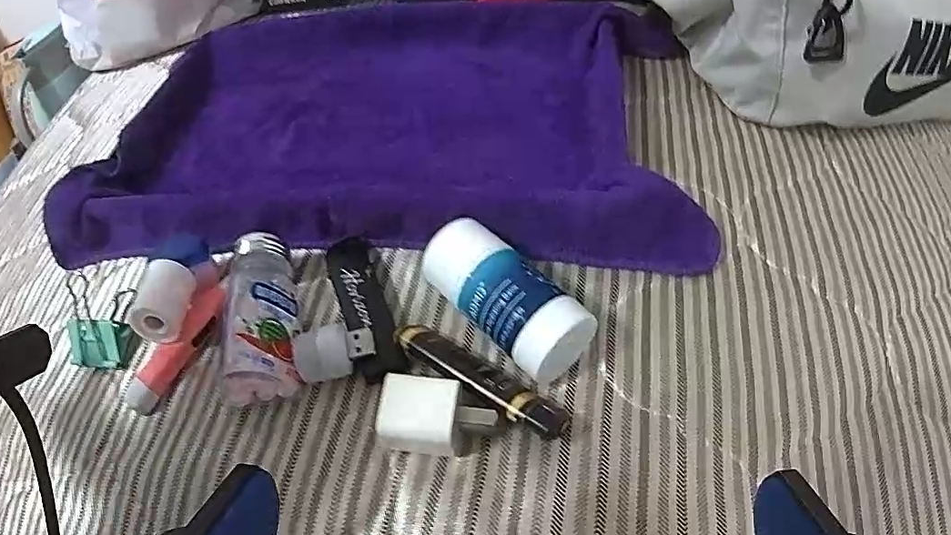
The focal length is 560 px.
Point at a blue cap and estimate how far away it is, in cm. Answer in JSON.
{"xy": [182, 249], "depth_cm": 24.7}
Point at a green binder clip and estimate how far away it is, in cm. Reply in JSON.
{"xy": [99, 339], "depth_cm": 24.1}
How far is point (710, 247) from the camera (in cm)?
26.5
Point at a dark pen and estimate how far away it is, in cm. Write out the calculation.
Position in the image: (484, 383)
Edge pixels: (398, 330), (566, 431)
Size in pixels = sqrt((566 - 398)^2 + (431 - 330)^2) = 196 px
True size ≈ 8.1 cm
Depth = focal length * true size / size in pixels = 560 * 8.1 / 196 = 23.1 cm
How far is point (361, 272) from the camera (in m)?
0.26
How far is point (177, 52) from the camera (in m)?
0.44
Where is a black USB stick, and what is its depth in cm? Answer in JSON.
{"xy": [361, 315], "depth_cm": 24.7}
